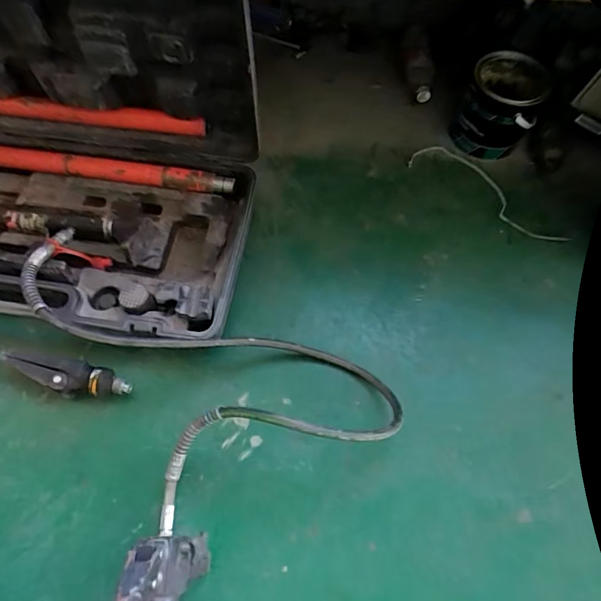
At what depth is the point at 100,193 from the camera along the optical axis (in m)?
0.90

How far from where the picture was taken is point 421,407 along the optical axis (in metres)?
0.76

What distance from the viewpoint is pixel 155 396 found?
2.511ft

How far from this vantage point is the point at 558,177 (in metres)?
0.96

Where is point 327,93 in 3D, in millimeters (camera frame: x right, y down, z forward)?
(66, -503, 1060)

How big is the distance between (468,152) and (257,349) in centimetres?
66.3

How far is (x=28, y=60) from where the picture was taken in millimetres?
796

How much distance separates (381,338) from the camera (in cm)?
81.3

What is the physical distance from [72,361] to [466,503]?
0.69 metres

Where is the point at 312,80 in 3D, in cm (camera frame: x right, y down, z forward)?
(2.9, -53.8, 106.4)

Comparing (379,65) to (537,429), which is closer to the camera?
(537,429)

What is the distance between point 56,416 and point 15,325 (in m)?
0.20

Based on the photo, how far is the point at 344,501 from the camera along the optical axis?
2.269ft

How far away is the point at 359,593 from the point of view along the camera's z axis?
25.38 inches

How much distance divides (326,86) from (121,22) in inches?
20.74

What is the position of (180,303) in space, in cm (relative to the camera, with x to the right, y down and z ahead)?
(-20.0, 0.5, 72.6)

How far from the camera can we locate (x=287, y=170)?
3.163 feet

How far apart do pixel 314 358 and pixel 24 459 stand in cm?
50.5

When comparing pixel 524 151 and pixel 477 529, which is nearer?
pixel 477 529

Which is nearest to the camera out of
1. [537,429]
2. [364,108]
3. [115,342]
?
[115,342]

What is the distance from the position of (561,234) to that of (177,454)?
87.8 cm

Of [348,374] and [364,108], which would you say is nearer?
[348,374]

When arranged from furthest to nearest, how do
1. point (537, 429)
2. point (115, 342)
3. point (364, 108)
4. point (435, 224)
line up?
1. point (364, 108)
2. point (435, 224)
3. point (537, 429)
4. point (115, 342)
